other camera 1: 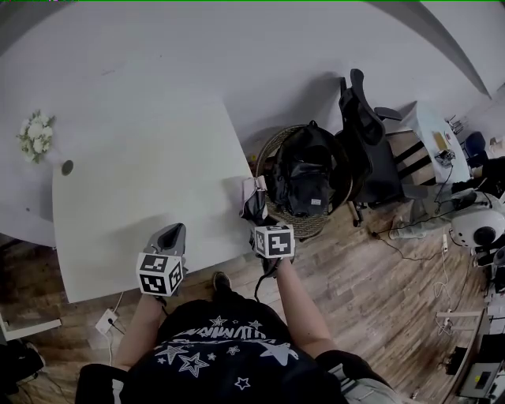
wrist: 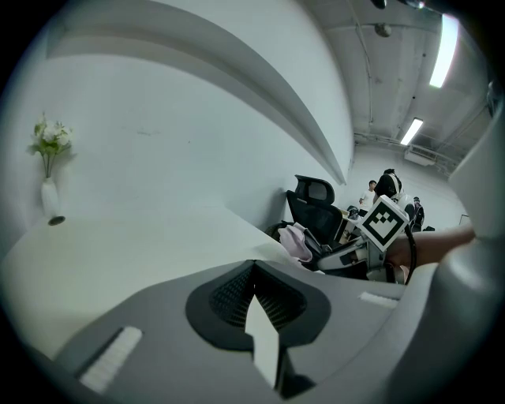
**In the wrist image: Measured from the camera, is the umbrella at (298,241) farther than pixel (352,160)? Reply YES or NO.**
NO

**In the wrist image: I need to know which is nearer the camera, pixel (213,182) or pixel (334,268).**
pixel (334,268)

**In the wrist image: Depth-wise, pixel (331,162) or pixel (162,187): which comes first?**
pixel (162,187)

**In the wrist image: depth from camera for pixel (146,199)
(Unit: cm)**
36.6 centimeters

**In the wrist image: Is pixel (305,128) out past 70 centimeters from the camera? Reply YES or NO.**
YES

